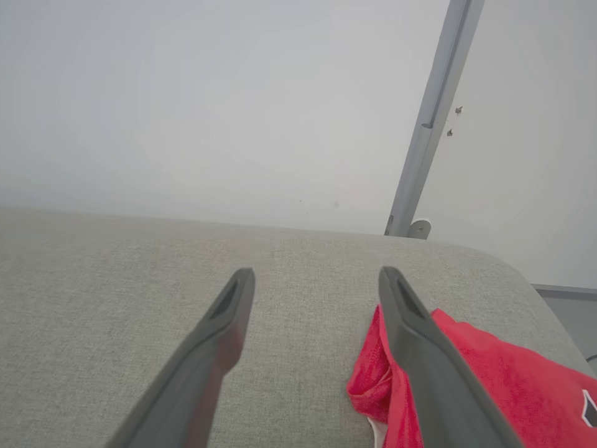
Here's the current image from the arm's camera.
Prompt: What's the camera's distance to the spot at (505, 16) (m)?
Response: 0.447 meters

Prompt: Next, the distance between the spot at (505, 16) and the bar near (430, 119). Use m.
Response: 0.183 meters

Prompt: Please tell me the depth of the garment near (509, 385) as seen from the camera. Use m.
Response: 0.201 meters

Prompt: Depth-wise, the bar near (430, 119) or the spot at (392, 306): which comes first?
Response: the spot at (392, 306)

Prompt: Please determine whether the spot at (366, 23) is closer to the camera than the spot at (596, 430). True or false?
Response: false

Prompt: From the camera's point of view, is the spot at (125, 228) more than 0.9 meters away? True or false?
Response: false

